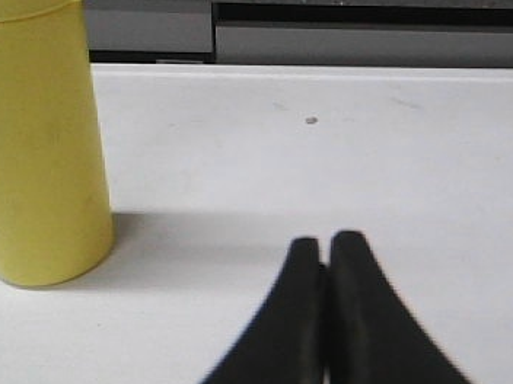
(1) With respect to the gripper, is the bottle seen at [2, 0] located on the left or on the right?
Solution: left
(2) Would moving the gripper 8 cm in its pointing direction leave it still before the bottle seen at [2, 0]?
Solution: Yes.
